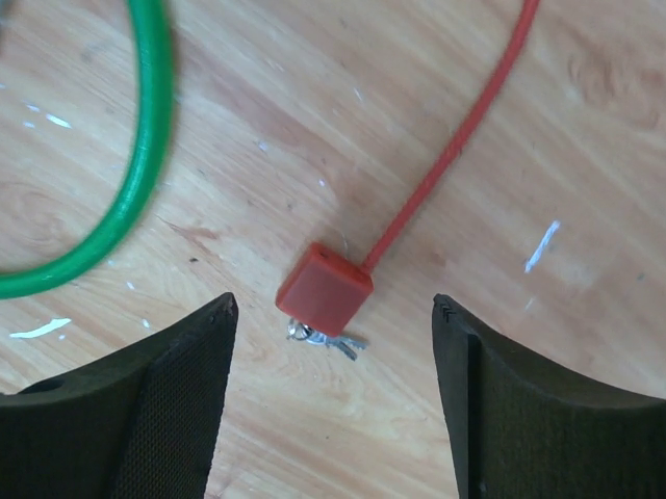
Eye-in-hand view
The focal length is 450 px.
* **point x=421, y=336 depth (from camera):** 22.1 cm
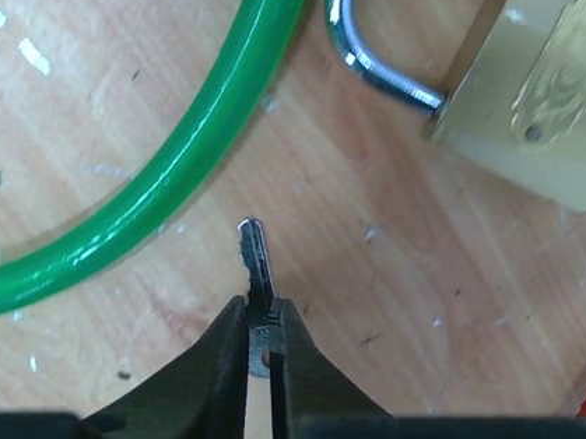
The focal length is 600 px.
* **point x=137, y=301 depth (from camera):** 15.3 cm
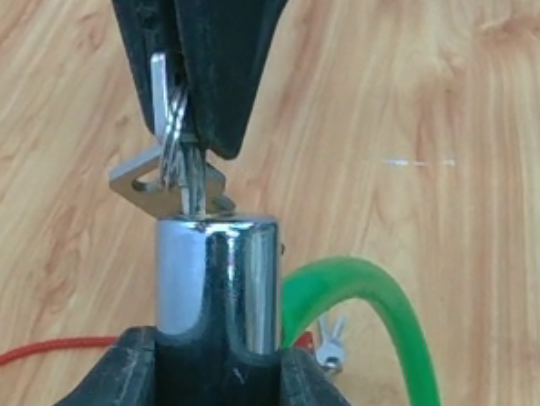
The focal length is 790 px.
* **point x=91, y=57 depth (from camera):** 60.6 cm
